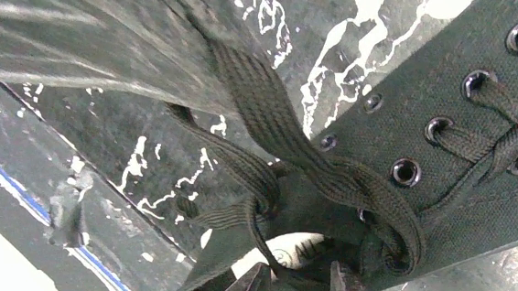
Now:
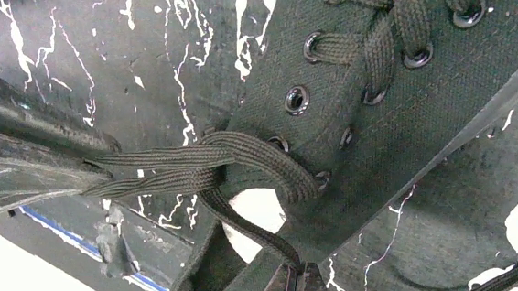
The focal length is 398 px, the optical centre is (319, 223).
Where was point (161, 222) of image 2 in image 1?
[141, 206]
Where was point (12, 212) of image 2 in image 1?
out of view
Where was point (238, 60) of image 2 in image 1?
[306, 85]
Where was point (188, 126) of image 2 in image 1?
[220, 125]
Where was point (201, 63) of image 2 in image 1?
hidden
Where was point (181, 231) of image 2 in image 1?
[161, 223]
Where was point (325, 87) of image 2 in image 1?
[437, 167]
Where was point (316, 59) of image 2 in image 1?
[436, 139]
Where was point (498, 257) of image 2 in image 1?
out of view
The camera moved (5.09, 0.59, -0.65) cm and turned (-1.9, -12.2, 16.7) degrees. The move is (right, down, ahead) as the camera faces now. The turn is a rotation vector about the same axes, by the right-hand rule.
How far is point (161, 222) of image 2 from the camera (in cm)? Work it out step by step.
Same point in image 1: (141, 206)
Lens distortion: small
With the camera's turn undone = (141, 206) rotated by (1.9, 12.2, -16.7) degrees = (235, 231)
Shift in x = 235 - 161 = 74 px
Pixels from centre = 235 - 319 = -84 px
Depth = (focal length * move right - pixels from centre * move ahead) / shift = (398 * 5.09 - (-84) * (-0.65)) / 74 = (2025.82 - 54.6) / 74 = 1971.22 / 74 = 26.6 cm
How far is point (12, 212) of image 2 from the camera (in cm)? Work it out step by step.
Same point in image 1: out of view, so can't triangulate
Estimated depth: about 36.0 cm
